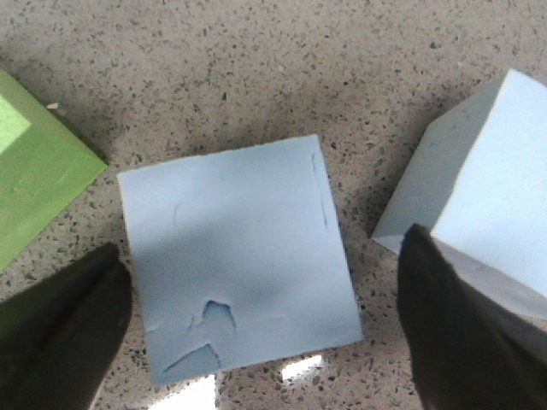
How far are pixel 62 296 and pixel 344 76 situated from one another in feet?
0.500

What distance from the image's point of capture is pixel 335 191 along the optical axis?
182mm

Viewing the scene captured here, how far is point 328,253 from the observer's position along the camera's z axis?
11.9 cm

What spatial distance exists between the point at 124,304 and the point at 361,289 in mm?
107

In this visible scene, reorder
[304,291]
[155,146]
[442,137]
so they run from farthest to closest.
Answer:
[155,146], [442,137], [304,291]

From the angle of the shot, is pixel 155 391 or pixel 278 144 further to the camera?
pixel 155 391

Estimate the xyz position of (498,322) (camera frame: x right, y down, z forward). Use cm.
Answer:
(3.9, 2.3, 7.3)

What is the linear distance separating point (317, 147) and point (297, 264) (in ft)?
0.114

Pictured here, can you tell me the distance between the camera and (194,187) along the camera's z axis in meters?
0.120

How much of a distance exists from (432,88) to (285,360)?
0.135m

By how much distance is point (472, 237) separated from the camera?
12.0cm

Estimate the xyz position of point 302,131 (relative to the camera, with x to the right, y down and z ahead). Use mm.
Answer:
(12, -24, 186)

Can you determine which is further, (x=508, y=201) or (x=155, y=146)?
(x=155, y=146)

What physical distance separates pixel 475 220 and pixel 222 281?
0.074 metres

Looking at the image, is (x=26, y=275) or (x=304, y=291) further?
(x=26, y=275)

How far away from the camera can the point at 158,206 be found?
0.118 metres

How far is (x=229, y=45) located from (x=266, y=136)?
4.5cm

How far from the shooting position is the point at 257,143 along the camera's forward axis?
18.4 centimetres

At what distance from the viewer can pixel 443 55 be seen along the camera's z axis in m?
0.195

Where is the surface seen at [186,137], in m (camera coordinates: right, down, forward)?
(-0.038, -0.021, 0.183)

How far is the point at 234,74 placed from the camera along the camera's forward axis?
188mm

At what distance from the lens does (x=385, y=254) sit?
0.585 feet

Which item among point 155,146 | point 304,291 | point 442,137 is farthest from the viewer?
point 155,146
